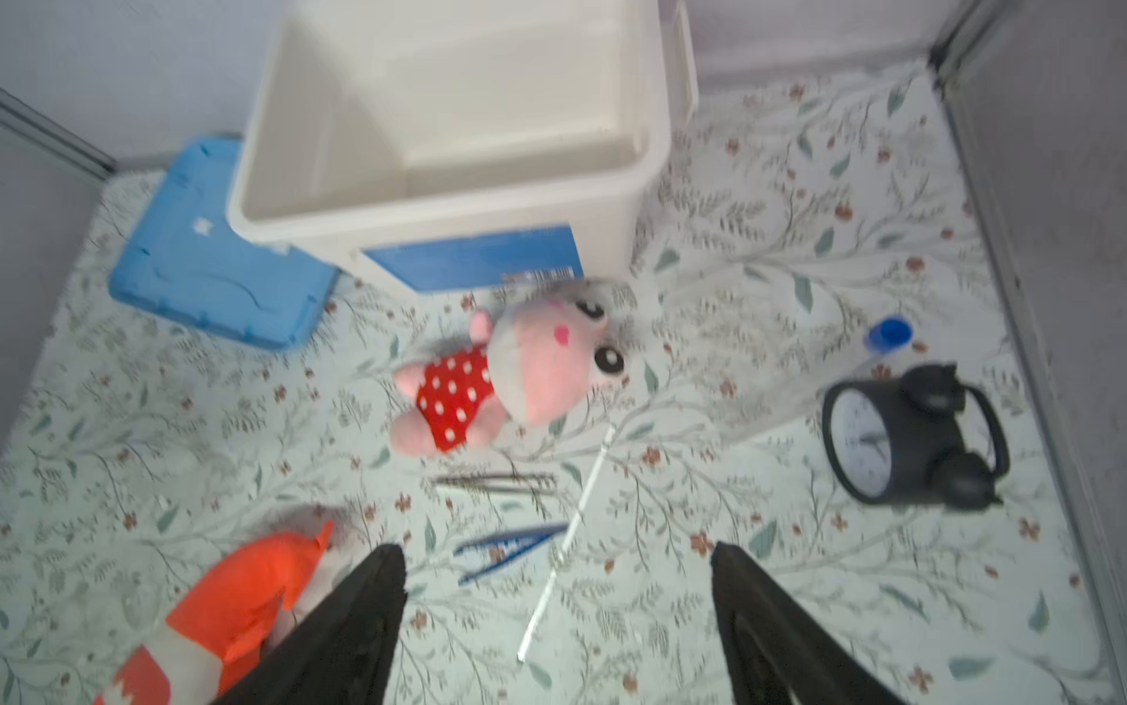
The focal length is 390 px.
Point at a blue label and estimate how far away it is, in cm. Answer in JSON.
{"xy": [534, 255], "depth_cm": 35.2}
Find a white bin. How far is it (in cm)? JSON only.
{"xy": [455, 153], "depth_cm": 49.5}
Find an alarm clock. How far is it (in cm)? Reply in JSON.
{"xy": [901, 459], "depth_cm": 25.1}
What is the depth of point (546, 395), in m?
0.312
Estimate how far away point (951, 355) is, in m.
0.336
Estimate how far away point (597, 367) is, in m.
0.328
